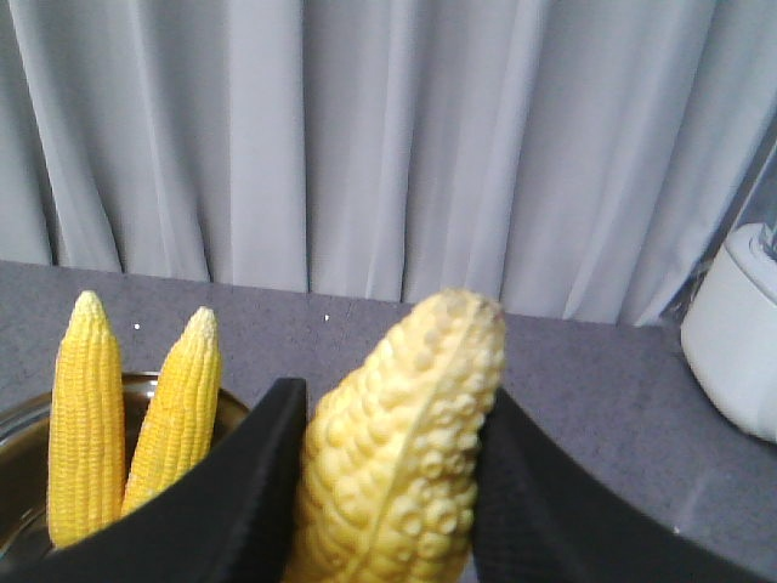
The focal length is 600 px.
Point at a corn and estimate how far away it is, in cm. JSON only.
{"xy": [386, 491], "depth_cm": 10.2}
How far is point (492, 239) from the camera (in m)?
0.742
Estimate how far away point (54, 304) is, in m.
0.785
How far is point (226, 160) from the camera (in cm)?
71.4
